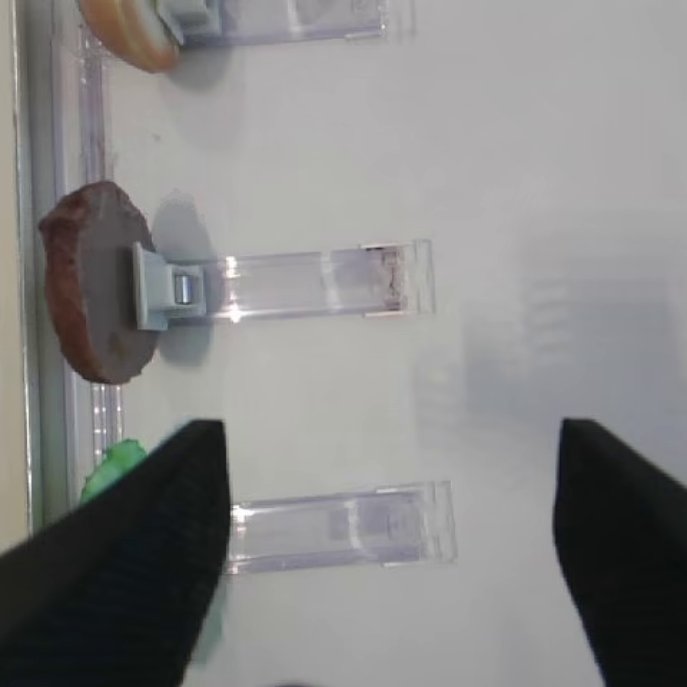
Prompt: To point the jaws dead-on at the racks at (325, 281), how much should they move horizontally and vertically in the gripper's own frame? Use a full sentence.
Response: To line the gripper up with the racks at (325, 281) in its own frame, it should move 3.3 cm left and 4.6 cm down.

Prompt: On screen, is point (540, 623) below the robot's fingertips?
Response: Yes.

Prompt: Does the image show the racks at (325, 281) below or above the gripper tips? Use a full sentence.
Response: In the image, the racks at (325, 281) is above the gripper tips.

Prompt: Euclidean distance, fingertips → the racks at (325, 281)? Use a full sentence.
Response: The Euclidean distance from the gripper fingertips to the racks at (325, 281) is 24.6 cm.

